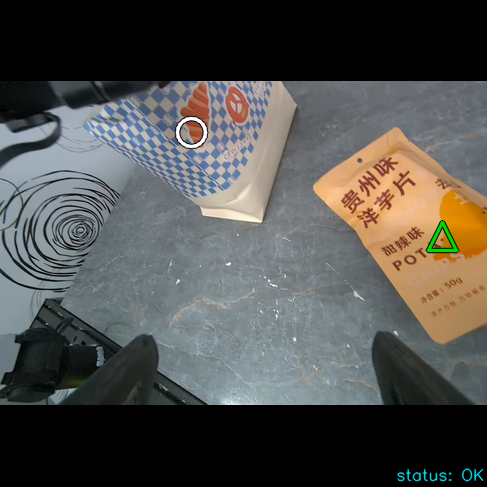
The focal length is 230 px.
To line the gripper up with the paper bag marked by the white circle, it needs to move 3.5 inches left.
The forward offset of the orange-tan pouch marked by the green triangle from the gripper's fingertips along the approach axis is 6.3 inches.
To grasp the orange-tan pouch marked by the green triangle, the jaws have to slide right.
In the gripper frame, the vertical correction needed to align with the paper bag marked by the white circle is 1.6 inches up.
